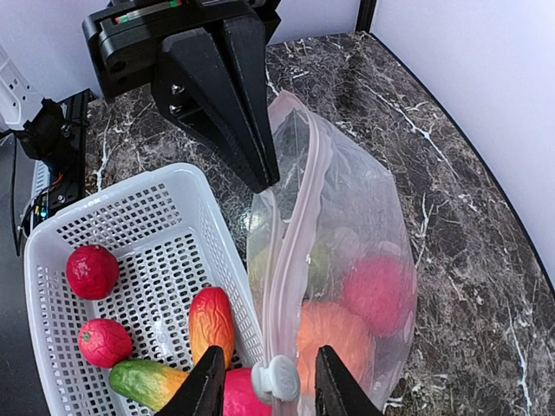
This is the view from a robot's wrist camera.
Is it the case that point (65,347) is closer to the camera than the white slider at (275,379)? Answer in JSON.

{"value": false}

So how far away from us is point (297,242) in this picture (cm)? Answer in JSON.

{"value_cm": 11.1}

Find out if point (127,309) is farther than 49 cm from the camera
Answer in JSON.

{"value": false}

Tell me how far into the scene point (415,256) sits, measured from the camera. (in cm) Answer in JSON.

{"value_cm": 39.3}

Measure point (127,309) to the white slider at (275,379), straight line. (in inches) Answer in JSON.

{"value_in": 13.7}

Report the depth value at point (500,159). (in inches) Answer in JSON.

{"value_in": 17.5}

